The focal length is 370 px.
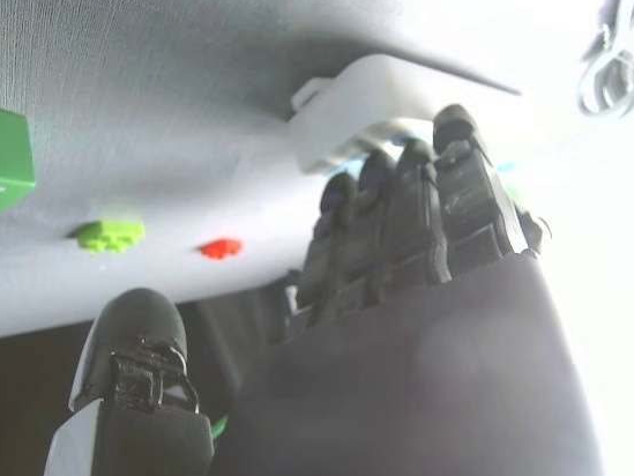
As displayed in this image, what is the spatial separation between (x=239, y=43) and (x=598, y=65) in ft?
0.68

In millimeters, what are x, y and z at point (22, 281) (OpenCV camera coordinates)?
(-244, 36, 318)

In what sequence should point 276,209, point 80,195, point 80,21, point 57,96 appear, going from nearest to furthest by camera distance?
point 80,21
point 57,96
point 80,195
point 276,209

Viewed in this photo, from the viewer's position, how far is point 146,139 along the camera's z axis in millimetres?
176

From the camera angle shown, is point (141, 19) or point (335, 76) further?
point (335, 76)

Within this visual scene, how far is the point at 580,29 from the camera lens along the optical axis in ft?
0.59

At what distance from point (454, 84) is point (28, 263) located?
314 millimetres

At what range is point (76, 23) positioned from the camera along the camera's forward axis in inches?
4.32

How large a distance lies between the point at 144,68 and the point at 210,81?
0.03m

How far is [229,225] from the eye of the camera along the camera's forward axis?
0.34 metres

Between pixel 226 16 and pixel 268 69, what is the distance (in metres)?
0.03

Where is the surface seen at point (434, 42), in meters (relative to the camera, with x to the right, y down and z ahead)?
(0.051, -0.085, 0.163)

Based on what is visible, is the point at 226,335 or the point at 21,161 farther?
the point at 226,335

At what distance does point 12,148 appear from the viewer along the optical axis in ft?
0.43

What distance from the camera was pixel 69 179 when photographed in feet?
0.62

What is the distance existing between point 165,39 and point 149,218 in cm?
17.0

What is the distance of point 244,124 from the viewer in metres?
0.19

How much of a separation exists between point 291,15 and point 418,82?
55mm

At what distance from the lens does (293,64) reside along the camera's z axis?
153 mm

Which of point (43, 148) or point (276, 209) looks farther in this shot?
point (276, 209)

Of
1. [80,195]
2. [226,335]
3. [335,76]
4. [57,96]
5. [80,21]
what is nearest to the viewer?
[80,21]

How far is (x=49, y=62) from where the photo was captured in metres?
0.12

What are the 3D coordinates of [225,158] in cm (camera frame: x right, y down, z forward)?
(-5.2, -4.5, 21.6)
